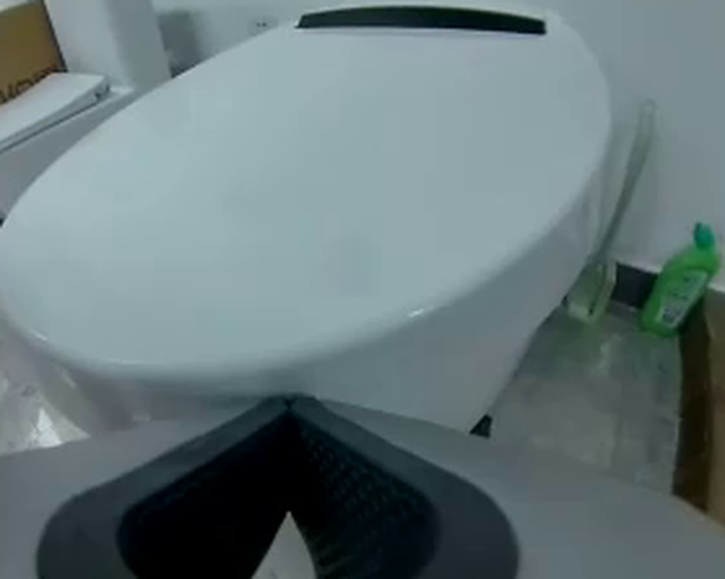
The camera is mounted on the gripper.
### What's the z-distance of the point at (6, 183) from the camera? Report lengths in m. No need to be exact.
0.56 m.

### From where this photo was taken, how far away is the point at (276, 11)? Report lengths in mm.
665 mm.

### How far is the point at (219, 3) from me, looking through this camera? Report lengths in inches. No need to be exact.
28 in.

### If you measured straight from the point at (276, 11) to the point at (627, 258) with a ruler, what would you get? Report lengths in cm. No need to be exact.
85 cm.

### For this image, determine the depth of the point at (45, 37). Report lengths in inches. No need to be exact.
27 in.

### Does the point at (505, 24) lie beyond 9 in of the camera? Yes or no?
Yes.

